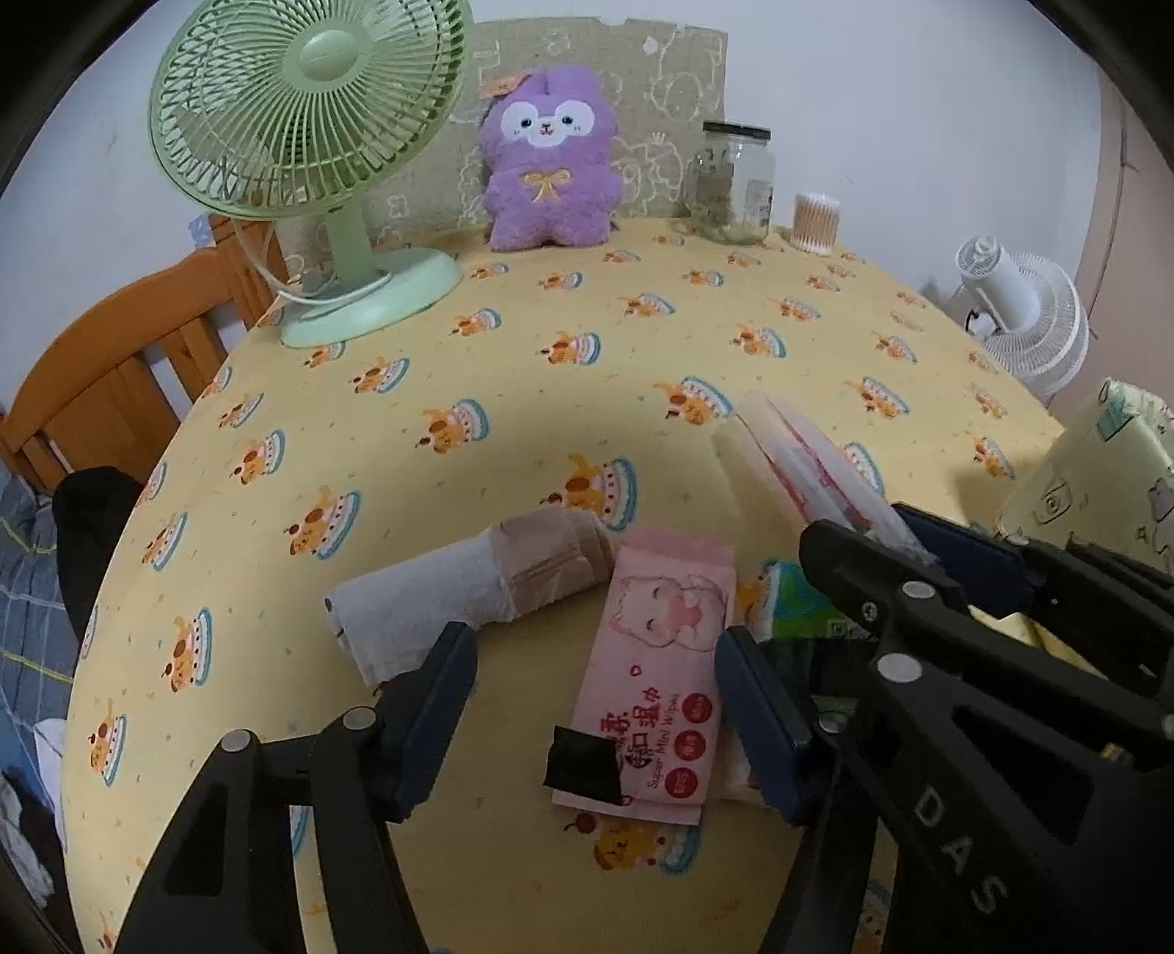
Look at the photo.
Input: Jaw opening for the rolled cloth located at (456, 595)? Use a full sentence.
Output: In reality, the rolled cloth located at (456, 595) is 2.8 centimeters wide.
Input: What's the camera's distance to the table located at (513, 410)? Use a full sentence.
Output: The camera is separated from the table located at (513, 410) by 21.2 centimeters.
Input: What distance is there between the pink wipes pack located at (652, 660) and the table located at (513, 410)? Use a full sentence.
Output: The segment joining the pink wipes pack located at (652, 660) and the table located at (513, 410) has a length of 14.0 centimeters.
